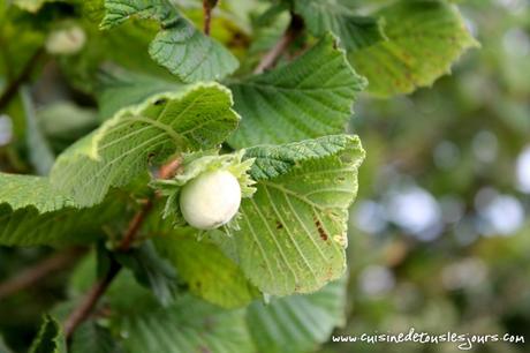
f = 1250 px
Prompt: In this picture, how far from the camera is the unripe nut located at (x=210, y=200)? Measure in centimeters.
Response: 31

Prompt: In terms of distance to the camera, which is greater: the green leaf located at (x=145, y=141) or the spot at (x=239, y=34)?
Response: spot at (x=239, y=34)

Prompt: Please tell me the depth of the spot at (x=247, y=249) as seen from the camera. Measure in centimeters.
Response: 36

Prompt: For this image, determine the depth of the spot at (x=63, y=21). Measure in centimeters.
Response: 44

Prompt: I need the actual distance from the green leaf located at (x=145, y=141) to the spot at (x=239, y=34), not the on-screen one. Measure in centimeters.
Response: 12

